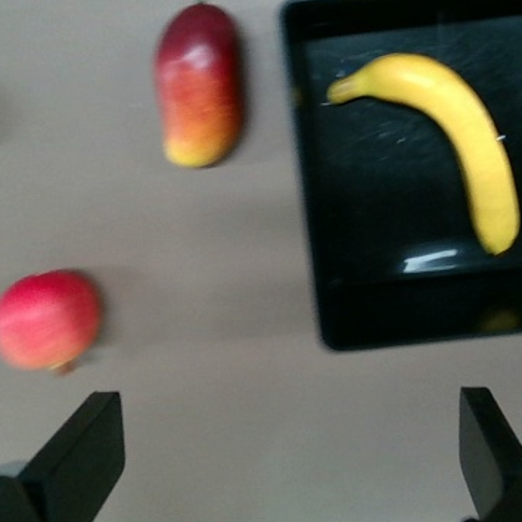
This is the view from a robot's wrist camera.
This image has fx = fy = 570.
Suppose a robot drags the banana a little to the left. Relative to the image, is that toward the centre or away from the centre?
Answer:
toward the centre
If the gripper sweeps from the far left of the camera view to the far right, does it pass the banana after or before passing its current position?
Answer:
after
